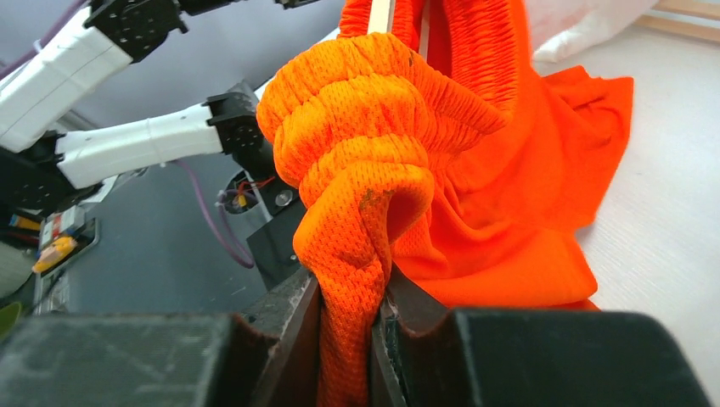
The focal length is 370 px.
Is pixel <34, 253> nearer the camera than pixel <117, 68>, or is it the reverse? pixel <117, 68>
distance from camera to pixel <659, 262>, in inches? Leave out the unit. 14.0
How far apart, point to point, are pixel <117, 68> and pixel <659, 262>, in inches? Leave out the unit. 23.9
How far apart are pixel <101, 54> and pixel <233, 172> in real space, point to point, in inches? Leave out the unit. 12.1
What's the distance from my viewpoint to pixel <233, 172>, in inches? Leave out the unit. 26.5
What's the distance from my viewpoint to pixel <87, 197>, in inches? Leave out the unit. 32.6
Pixel <87, 197> from pixel <145, 130>, distance, in inches? Leave out the unit. 19.0
